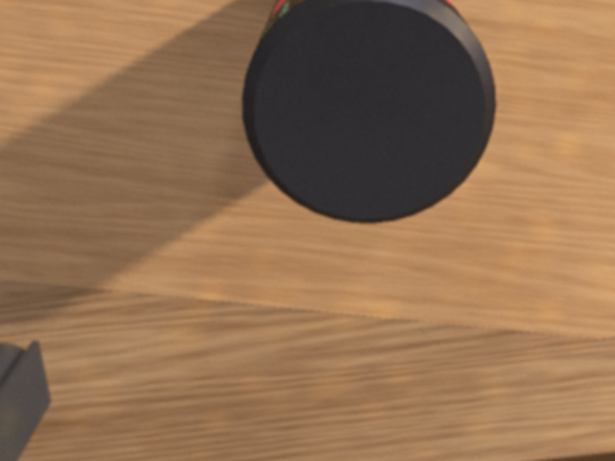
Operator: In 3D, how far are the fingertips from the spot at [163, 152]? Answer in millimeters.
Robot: 235 millimeters
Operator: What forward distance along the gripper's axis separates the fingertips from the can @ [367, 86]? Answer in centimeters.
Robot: 10.3 centimeters
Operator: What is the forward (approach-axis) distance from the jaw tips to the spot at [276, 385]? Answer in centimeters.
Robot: 21.6 centimeters
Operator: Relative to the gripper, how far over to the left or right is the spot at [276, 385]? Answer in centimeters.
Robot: 4.3 centimeters to the left
